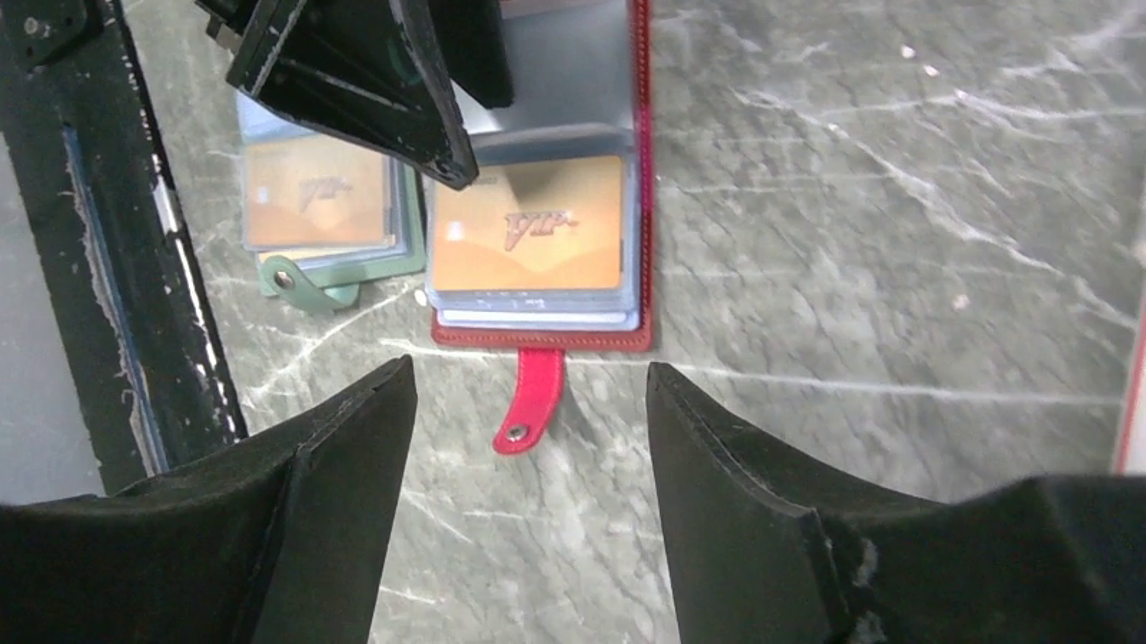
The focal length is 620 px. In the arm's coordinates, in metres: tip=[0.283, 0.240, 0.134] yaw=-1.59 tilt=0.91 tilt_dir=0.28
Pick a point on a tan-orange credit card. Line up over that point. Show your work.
Tan-orange credit card: pixel (528, 229)
Going straight down, the gripper lands at: (640, 337)
Offset right in the image: about -0.044 m
Offset up in the image: about 0.045 m
Image right, in the arm's axes = (cos(yaw), sin(yaw)) = (cos(-1.59), sin(-1.59)) = (-0.019, -1.000)
Image up, in the arm's axes = (-sin(yaw), cos(yaw)) = (1.000, -0.019)
Move = offset right * image right + offset up * image up = -0.044 * (-0.019, -1.000) + 0.045 * (1.000, -0.019) = (0.046, 0.043) m
Target = tip + move = (0.283, 0.240) + (0.046, 0.043) = (0.329, 0.283) m
Length of the move = sqrt(0.046^2 + 0.043^2) = 0.063 m
Lined up before the move (within 0.02 m)? 0.063 >= 0.02, so no
